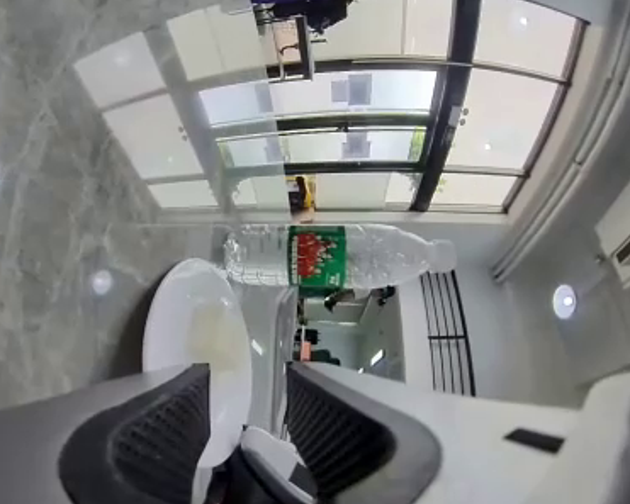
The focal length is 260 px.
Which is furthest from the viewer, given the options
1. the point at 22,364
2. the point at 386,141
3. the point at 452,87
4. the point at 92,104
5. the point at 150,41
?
the point at 386,141

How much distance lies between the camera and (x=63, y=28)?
5.2 centimetres

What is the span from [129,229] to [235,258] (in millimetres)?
136

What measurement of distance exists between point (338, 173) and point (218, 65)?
4.12m

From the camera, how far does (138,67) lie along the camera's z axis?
107 mm

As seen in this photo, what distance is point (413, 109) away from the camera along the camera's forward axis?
3369 millimetres

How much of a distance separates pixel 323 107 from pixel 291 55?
2.878 ft

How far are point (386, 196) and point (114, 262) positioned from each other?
4.81 metres

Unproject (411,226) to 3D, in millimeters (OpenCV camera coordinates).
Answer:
(1813, -458, 4854)

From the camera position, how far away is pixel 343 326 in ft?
20.70

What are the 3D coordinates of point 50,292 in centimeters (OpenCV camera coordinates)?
(-10.2, 1.8, 6.6)

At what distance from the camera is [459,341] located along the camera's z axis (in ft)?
15.48

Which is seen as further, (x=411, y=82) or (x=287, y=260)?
(x=411, y=82)

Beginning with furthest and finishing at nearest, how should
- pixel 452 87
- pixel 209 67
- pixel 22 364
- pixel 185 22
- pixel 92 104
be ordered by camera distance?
pixel 452 87 → pixel 209 67 → pixel 185 22 → pixel 92 104 → pixel 22 364

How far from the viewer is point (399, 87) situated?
3.12 m

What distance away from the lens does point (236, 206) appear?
28.7 cm

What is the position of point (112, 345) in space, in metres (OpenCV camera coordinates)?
(-0.101, 0.051, 0.102)

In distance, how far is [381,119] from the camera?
3.48m

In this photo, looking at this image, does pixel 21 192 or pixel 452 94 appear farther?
pixel 452 94

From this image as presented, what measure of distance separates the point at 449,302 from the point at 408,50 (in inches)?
176.97

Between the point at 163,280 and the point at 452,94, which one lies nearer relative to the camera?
the point at 163,280

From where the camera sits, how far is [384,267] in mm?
256

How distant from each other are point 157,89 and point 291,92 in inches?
143.15
